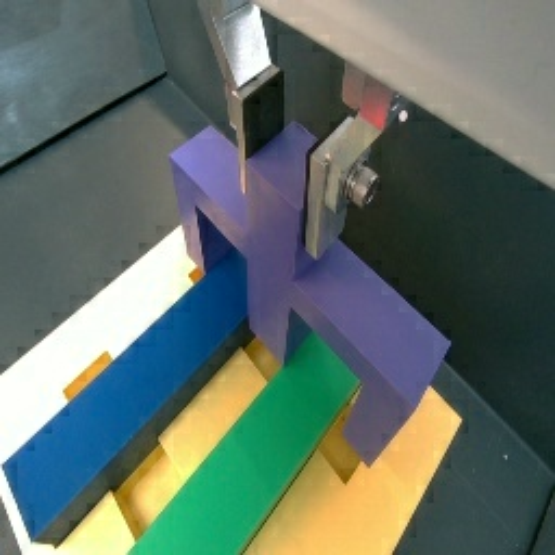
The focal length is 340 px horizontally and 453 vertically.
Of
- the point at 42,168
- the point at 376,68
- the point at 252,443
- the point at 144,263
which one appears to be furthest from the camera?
the point at 42,168

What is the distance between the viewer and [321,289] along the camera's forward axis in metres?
0.155

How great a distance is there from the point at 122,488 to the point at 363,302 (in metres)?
0.172

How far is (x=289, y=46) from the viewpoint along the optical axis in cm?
30.3

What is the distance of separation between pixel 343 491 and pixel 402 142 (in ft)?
0.652

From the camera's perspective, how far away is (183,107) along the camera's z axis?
0.437 m

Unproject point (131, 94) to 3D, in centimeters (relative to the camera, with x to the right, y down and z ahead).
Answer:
(-18.5, -18.2, 44.4)

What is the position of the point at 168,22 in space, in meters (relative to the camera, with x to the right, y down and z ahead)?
(-0.129, -0.239, 0.420)

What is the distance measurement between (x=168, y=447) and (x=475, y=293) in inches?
9.51

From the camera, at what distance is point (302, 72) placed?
30.3 centimetres

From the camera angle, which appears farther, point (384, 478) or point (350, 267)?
point (384, 478)

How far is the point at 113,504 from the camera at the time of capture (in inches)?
7.68

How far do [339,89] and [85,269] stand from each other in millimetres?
266

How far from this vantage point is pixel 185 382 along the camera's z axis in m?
0.202

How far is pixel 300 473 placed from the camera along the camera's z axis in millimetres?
204

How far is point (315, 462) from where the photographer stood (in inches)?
8.22

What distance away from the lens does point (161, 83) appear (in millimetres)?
457

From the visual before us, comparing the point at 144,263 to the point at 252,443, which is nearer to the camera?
the point at 252,443

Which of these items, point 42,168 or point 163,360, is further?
point 42,168

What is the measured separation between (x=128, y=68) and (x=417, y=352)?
0.446 meters

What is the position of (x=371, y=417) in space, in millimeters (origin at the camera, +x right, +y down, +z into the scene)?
(47, 49, 158)

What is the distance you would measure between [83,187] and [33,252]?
0.074m

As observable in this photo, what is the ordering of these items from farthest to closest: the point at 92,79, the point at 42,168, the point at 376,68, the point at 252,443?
the point at 92,79
the point at 42,168
the point at 252,443
the point at 376,68
